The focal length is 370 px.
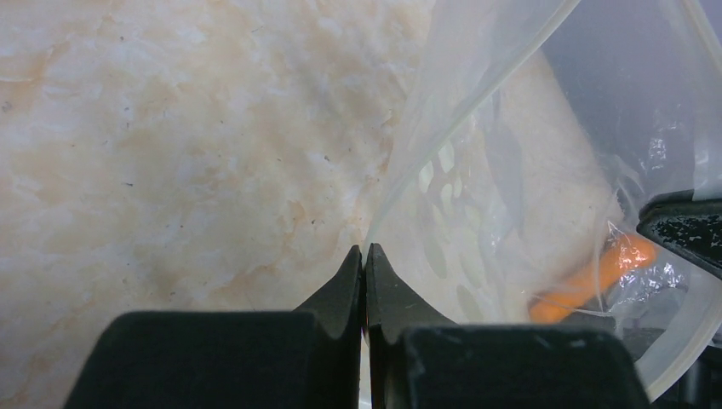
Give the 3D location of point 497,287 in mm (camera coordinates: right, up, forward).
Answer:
(148, -94, 415)

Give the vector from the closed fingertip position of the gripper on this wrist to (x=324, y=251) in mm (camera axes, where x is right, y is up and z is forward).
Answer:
(-37, -22, 176)

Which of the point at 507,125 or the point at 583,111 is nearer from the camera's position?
the point at 507,125

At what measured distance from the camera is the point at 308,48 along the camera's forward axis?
345 millimetres

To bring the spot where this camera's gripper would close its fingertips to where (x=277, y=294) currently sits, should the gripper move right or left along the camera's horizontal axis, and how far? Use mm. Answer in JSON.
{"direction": "left", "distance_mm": 73}

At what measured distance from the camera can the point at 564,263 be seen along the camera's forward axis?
474 millimetres

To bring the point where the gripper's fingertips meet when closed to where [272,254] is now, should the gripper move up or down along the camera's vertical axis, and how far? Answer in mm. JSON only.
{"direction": "down", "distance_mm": 22}

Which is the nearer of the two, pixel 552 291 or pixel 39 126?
pixel 39 126

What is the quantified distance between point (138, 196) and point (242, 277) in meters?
0.10

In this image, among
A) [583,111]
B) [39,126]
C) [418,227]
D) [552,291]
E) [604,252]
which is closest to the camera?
[39,126]

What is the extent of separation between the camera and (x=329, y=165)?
0.34 m

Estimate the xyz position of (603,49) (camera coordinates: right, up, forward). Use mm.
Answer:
(350, 229, 539)

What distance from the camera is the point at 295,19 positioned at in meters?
0.34

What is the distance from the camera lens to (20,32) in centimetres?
24.6

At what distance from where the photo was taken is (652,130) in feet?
1.79

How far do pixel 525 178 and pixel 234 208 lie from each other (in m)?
0.35

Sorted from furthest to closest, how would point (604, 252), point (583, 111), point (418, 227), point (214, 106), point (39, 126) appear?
point (583, 111) → point (604, 252) → point (418, 227) → point (214, 106) → point (39, 126)

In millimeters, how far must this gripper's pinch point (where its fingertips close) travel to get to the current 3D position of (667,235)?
112

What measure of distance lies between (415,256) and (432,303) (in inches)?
2.03

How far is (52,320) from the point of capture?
0.23m

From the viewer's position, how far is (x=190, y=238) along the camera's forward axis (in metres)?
0.28

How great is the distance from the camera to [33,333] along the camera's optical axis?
0.749 ft

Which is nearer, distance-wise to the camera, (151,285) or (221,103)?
(151,285)

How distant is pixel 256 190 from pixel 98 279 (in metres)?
0.12

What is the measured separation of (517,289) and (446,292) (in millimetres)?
104

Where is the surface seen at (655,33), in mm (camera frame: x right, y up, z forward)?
(398, 236, 502)

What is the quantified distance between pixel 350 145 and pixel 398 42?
136 mm
